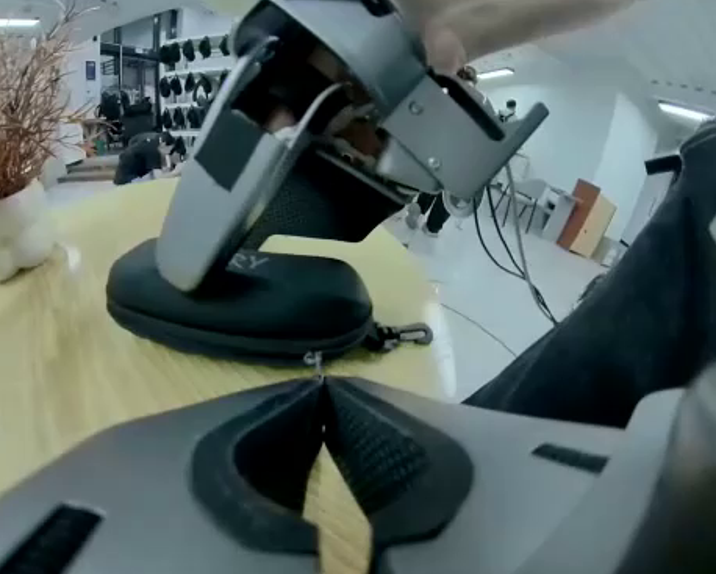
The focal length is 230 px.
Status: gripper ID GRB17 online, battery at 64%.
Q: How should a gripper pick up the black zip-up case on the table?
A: Grip it gently across its sides so the shell isn't crushed.
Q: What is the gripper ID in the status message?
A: GRB17
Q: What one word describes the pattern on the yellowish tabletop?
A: Woodgrain
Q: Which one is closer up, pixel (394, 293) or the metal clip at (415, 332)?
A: metal clip at (415, 332)
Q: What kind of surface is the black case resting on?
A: A light yellowish wooden tabletop
